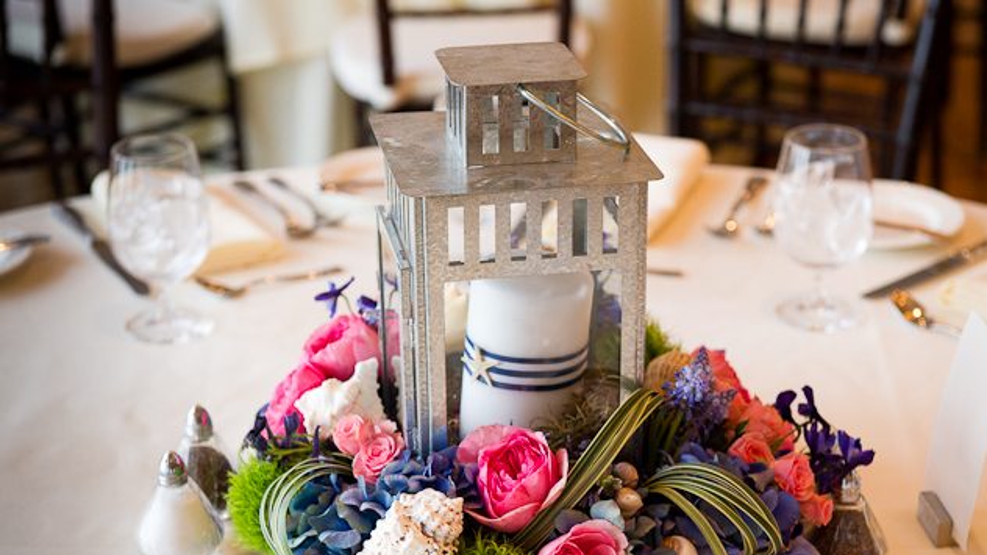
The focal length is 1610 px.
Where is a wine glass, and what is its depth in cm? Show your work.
Position in the image: (160, 227)
Endpoints: (150, 135), (171, 343)
Span in pixels = sqrt((171 - 150)**2 + (343 - 135)**2) = 209 px
Real span ~ 17.0 cm
Distance = focal length * real span / span in pixels = 1610 * 17.0 / 209 = 131.0 cm
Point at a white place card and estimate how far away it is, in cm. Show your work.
Position in the image: (969, 422)
Endpoints: (953, 538), (981, 319)
Span in pixels = sqrt((981 - 953)**2 + (538 - 319)**2) = 221 px
Real span ~ 14.7 cm
Distance = focal length * real span / span in pixels = 1610 * 14.7 / 221 = 107.1 cm
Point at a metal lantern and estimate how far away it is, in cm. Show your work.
Position in the image: (502, 225)
Endpoints: (442, 447), (545, 44)
Span in pixels = sqrt((545 - 442)**2 + (447 - 44)**2) = 416 px
Real span ~ 26.3 cm
Distance = focal length * real span / span in pixels = 1610 * 26.3 / 416 = 101.8 cm
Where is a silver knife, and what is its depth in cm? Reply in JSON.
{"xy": [962, 257], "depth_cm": 141.3}
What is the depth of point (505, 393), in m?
1.046
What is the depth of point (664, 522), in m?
1.021
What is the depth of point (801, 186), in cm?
134.5
